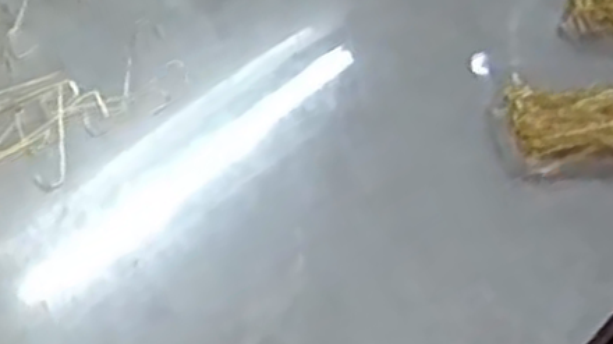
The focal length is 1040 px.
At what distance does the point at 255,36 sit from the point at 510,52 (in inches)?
5.41

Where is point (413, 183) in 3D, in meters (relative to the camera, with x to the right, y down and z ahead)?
(0.050, 0.005, 0.504)

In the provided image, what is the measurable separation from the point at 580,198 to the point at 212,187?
173mm

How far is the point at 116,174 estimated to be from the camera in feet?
1.560

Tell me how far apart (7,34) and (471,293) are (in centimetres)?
25.9

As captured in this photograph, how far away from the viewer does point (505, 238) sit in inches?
19.26

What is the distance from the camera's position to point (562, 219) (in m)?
0.502

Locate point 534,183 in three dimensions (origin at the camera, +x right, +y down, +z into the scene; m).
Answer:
(0.107, 0.005, 0.513)

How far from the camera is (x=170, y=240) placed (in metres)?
0.464

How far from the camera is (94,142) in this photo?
1.585 feet

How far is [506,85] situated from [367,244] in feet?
0.383

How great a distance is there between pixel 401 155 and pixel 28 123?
0.181 meters

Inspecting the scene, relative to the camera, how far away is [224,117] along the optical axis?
0.513 m

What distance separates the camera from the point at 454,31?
586 millimetres

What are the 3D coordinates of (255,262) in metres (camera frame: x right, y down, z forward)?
(-0.023, 0.041, 0.467)

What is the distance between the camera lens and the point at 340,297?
464 millimetres

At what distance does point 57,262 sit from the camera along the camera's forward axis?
0.442 metres
